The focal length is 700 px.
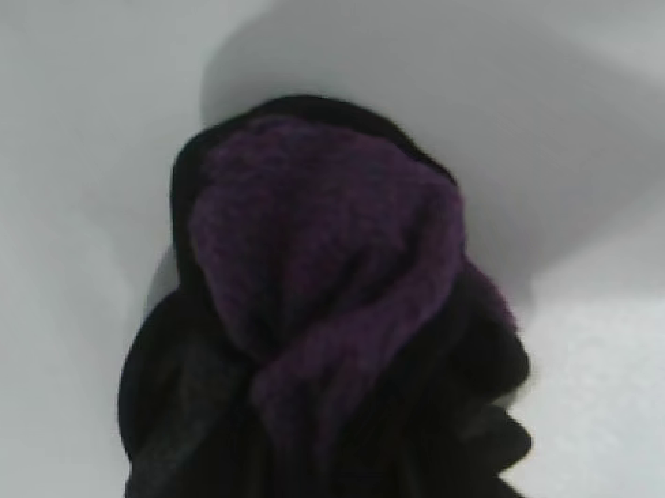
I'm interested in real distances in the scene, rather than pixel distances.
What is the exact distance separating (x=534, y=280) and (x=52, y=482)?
11.4 centimetres

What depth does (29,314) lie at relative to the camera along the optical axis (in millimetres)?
143

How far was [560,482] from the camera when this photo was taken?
13.4 cm

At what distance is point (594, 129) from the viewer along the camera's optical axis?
0.109 metres

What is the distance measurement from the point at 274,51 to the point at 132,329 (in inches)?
2.49

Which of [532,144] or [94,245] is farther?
[94,245]

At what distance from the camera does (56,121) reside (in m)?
0.127

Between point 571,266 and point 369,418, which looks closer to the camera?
point 369,418

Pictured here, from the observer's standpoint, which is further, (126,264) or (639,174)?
(126,264)

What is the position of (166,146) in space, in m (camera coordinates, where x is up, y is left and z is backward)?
(0.019, 0.030, -0.125)

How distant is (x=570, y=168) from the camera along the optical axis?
0.112 metres

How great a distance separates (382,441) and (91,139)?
0.249 ft

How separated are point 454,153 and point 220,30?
44 millimetres

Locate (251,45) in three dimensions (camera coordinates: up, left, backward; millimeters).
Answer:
(34, 13, -115)

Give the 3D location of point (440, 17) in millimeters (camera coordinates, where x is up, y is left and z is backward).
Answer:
(36, -16, -107)

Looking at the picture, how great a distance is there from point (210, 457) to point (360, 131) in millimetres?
57

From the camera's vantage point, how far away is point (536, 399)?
0.426 feet

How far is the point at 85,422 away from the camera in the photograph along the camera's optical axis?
15.0 cm

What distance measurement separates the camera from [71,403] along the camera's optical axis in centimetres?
14.9

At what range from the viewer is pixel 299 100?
11.7 cm

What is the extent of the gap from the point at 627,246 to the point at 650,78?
0.092 ft
